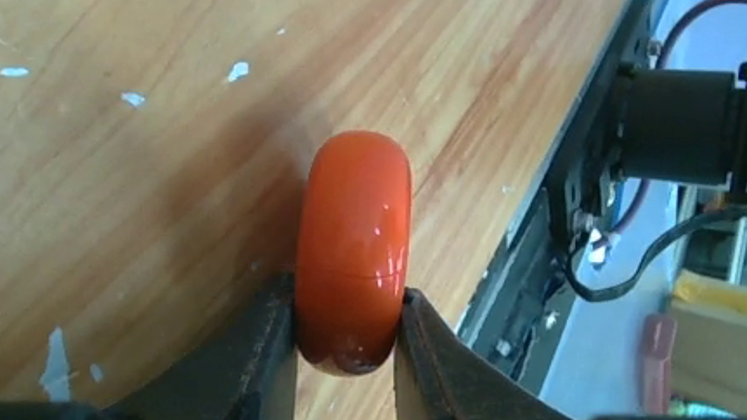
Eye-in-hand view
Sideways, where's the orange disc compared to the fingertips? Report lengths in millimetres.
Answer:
right 2
